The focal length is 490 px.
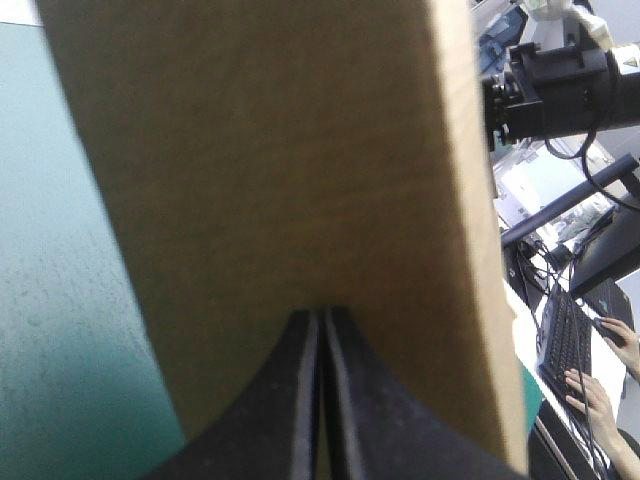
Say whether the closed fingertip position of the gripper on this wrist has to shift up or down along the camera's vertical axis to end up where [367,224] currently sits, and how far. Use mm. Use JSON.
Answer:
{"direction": "up", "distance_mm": 29}

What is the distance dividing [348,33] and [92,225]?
40.8cm

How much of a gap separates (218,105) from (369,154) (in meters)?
0.037

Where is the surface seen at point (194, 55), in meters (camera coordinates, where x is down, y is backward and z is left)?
(-0.036, -0.112, 0.027)

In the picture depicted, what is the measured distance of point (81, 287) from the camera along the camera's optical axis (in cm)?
40.7

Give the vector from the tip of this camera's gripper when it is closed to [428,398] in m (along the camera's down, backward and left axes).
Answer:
(0.014, -0.003, -0.026)

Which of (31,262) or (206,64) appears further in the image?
(31,262)

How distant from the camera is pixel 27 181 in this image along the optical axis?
43.6cm

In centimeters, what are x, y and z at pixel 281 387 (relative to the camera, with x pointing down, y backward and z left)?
(2.8, -8.2, 0.6)

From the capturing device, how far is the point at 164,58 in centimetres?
11.5

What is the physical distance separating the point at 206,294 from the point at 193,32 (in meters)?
0.066

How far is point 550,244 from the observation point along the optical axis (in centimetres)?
100.3

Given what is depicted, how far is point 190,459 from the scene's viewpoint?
0.062 metres

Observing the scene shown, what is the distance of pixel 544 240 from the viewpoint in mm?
1006

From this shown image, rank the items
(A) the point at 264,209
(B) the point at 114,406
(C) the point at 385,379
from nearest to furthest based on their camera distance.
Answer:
1. (C) the point at 385,379
2. (A) the point at 264,209
3. (B) the point at 114,406

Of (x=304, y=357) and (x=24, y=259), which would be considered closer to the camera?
(x=304, y=357)

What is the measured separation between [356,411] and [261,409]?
0.014 metres

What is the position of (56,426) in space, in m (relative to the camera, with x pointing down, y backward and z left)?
(0.142, -0.335, 0.174)

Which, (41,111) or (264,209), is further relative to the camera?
(41,111)

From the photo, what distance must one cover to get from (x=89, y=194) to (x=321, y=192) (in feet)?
1.360

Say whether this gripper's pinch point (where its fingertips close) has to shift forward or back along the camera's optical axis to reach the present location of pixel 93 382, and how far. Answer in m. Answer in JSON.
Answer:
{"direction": "forward", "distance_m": 0.247}

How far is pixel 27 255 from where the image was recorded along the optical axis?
15.59 inches

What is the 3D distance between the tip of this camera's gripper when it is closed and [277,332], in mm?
15

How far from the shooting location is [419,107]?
4.01 inches

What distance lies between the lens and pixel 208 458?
0.062m

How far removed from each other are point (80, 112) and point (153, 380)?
1.043ft

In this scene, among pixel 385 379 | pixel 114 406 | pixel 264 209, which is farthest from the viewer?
pixel 114 406
